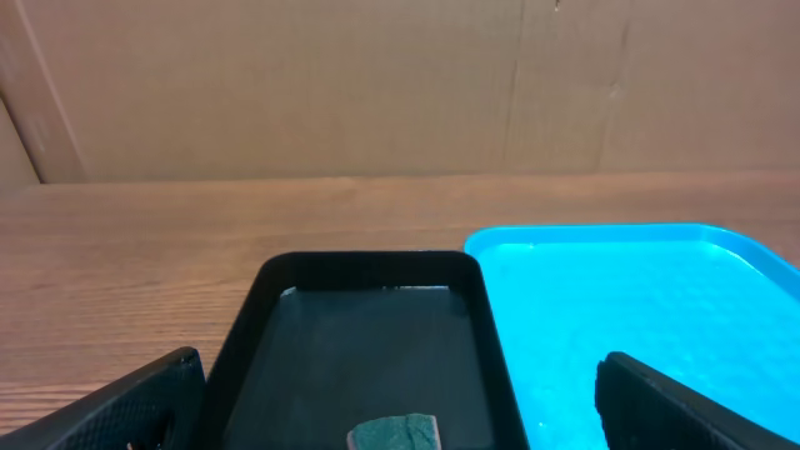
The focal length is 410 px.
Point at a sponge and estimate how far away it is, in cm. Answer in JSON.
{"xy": [404, 431], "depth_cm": 22.8}
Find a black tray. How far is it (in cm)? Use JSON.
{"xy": [363, 343], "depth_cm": 31.7}
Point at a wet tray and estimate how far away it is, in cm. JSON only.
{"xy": [670, 293], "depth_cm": 36.6}
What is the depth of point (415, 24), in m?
0.512
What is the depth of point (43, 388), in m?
0.288
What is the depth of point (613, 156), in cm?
61.0
